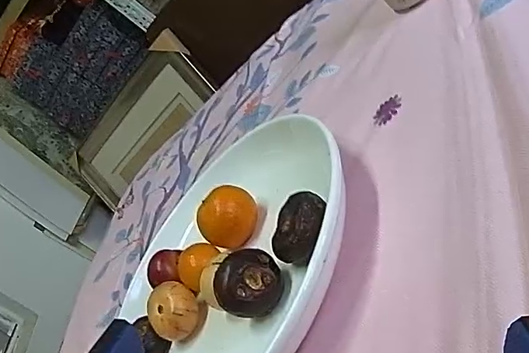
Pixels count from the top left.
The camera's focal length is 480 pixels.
The orange seen at x=229, y=210 — how wide is it in reality?
0.043 metres wide.

Of the orange seen at x=229, y=210 and the dark brown fruit seen at x=298, y=227, which one is farther from the camera?
It would be the orange.

Tell me the distance from the viewpoint to the plate.
Looks like 0.356 metres.

The dark brown fruit seen at x=298, y=227 to the plate seen at x=285, y=157, how far?
Close to 0.105 metres.

